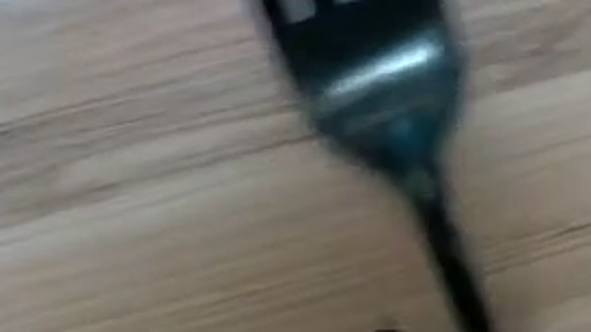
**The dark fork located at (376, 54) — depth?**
Roughly 93 mm from the viewpoint.

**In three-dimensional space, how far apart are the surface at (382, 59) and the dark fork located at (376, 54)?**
Best guess: 1 mm.

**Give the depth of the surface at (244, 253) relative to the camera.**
Roughly 100 mm.

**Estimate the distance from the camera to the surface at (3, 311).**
Maybe 103 mm.

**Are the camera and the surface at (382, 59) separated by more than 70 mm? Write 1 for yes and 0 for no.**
1

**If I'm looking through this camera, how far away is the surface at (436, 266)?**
The surface at (436, 266) sits about 98 mm away.

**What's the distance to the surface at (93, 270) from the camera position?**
Looks like 101 mm.

